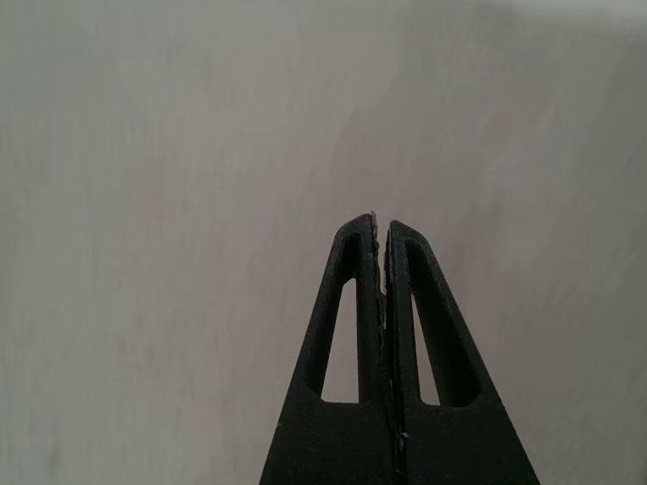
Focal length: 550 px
The camera sees the point at x=259, y=231 at a depth of 42.6cm.
Measured from the camera, the point at x=437, y=66 is 47.0cm away.
Of the point at x=562, y=19 and the point at x=34, y=475, nearest the camera position is the point at x=34, y=475.
Relative to the camera, the point at x=264, y=55 sits at a depth of 48.5cm.
The camera is separated from the point at x=610, y=41 by 44.9cm.
